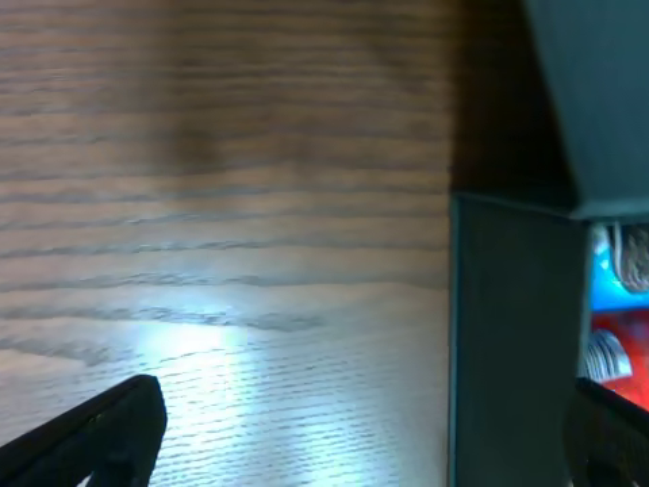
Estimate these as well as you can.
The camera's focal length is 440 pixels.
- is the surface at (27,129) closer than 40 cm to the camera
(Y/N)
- Y
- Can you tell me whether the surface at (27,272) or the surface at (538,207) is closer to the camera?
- Closer: the surface at (538,207)
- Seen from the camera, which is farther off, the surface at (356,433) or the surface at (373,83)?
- The surface at (356,433) sits farther back.
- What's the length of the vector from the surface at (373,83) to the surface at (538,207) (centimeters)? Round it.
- It comes to 8 cm.
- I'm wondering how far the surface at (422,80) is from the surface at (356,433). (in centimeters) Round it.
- The distance is about 16 cm.
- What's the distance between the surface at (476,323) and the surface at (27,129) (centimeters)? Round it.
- approx 18 cm
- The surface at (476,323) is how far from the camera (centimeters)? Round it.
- I'd say 18 cm.
